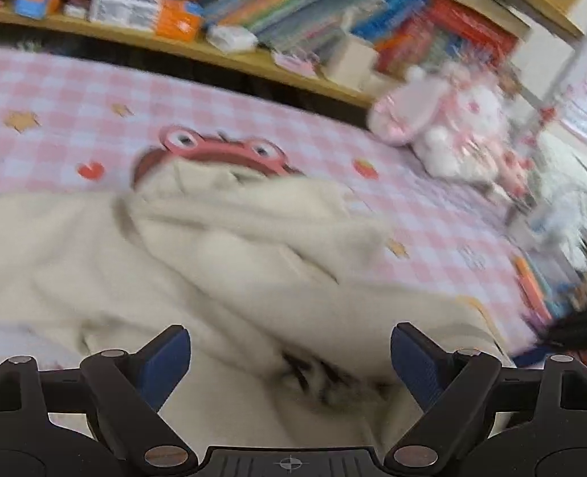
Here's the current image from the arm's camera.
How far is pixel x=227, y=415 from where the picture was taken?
9.3 in.

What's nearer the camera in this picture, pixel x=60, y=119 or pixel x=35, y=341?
Looks like pixel x=35, y=341.

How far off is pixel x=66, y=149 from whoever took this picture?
13.2 in.

